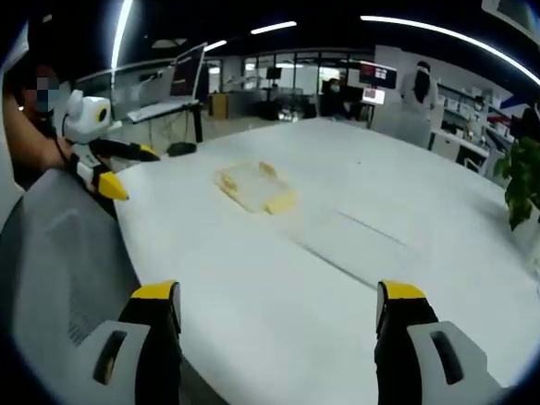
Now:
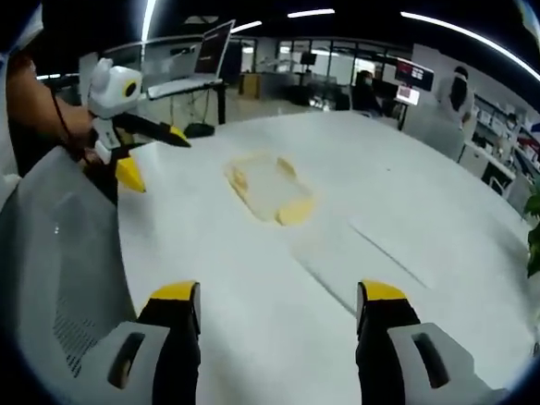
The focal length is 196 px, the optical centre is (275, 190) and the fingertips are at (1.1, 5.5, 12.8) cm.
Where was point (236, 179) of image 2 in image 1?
[225, 183]
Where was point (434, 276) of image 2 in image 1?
[420, 242]
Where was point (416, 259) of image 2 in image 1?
[400, 230]
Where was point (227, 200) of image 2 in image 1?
[217, 201]
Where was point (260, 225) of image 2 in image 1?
[250, 217]
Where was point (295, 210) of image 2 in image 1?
[280, 202]
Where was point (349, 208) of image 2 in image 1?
[329, 196]
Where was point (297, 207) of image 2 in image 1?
[281, 200]
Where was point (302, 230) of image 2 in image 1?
[290, 217]
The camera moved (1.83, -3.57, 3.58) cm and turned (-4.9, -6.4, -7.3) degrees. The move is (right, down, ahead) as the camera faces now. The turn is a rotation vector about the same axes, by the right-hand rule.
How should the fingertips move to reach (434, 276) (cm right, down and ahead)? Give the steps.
Match in image 1: (420, 242)
Lens distortion: too large to triangulate
Depth by eye: about 20.3 cm
Right of the camera: about 24.1 cm
Down from the camera: about 13.1 cm
From the fingertips = (right, down, depth) - fingertips = (24.1, 13.1, 20.3) - (1.1, 5.5, 12.8) = (23.0, 7.6, 7.5) cm
Is that point where the fingertips would close? no
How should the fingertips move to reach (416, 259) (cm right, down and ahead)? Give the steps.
Match in image 1: (400, 230)
Lens distortion: too large to triangulate
Depth by eye: about 23.3 cm
Right of the camera: about 21.9 cm
Down from the camera: about 10.8 cm
From the fingertips = (right, down, depth) - fingertips = (21.9, 10.8, 23.3) - (1.1, 5.5, 12.8) = (20.8, 5.3, 10.5) cm
Is that point where the fingertips would close? no
